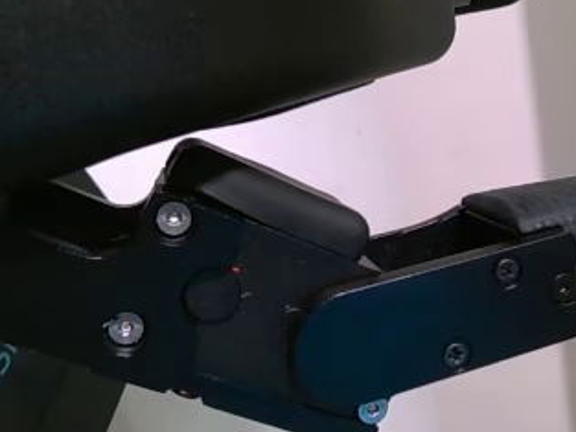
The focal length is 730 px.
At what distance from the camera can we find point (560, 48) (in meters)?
0.55

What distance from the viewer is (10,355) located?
0.625 feet

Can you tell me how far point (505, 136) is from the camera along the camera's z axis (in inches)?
22.37

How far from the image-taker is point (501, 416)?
0.59 metres

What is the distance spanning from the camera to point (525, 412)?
585 millimetres

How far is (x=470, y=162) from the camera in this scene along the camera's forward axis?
1.893 feet

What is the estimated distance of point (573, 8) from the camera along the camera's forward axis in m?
0.54
